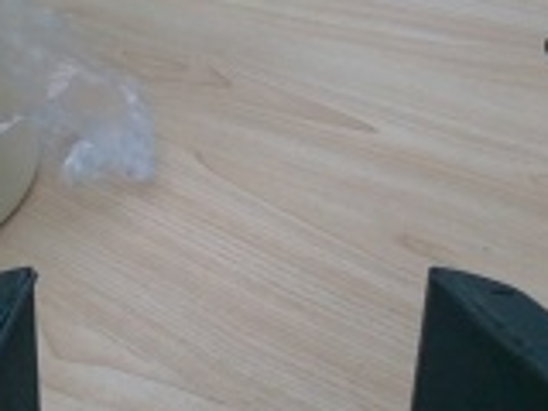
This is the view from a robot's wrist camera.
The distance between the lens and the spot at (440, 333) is 10 centimetres.
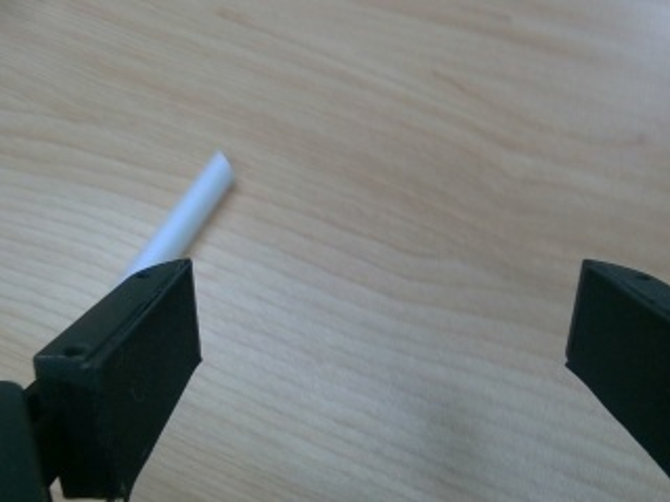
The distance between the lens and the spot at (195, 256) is 17 centimetres.
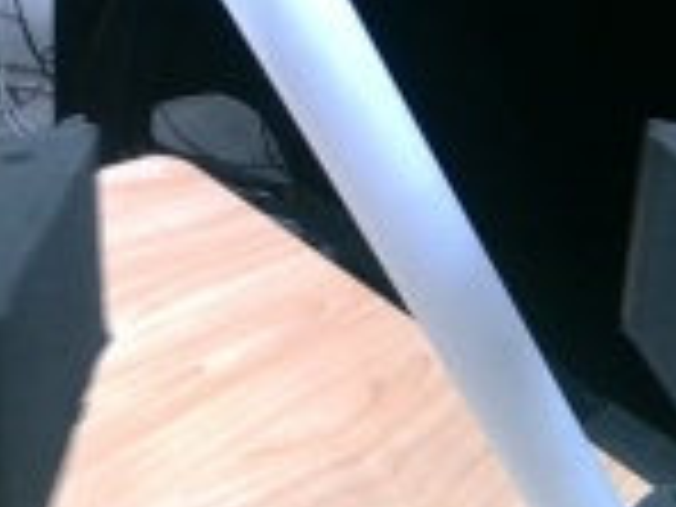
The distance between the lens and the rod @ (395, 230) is 10 centimetres.
